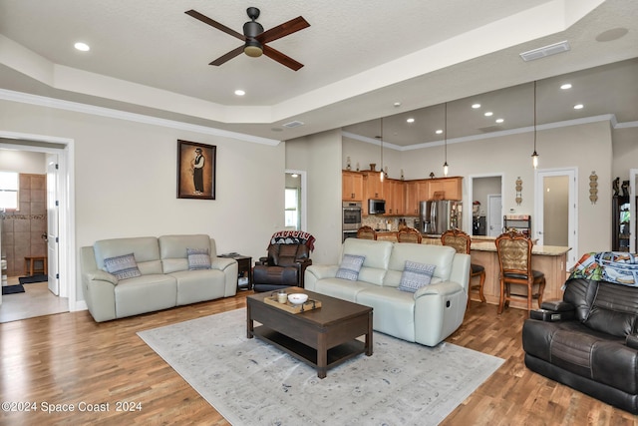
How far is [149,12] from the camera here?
3029 mm

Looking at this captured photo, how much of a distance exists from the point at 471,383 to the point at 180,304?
388 centimetres

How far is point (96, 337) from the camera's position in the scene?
3.78 m

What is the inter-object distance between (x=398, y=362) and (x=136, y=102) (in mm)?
4716

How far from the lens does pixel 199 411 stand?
2410 millimetres

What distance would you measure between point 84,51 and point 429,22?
12.1 feet

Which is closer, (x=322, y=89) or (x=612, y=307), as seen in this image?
(x=612, y=307)

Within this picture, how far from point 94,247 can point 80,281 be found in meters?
0.56

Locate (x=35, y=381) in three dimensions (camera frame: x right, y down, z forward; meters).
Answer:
(-2.34, 1.39, 2.80)

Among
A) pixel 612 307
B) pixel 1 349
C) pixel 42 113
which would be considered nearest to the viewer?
pixel 612 307

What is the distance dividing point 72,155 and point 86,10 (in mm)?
2412

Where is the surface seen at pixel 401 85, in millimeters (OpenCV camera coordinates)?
(982, -1524, 4062)

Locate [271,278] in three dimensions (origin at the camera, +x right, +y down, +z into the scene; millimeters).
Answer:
(-785, 1090, 5637)

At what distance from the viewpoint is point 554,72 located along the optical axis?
363cm

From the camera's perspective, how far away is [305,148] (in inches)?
313

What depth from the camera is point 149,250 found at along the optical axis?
512 cm

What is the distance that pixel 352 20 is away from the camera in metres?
3.16

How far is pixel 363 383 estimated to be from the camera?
276 cm

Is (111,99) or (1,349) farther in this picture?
(111,99)

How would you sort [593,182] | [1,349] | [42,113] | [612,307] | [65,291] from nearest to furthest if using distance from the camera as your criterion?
[612,307]
[1,349]
[42,113]
[65,291]
[593,182]

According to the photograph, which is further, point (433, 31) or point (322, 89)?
point (322, 89)

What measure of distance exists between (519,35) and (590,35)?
0.54m

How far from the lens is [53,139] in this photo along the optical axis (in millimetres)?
4582
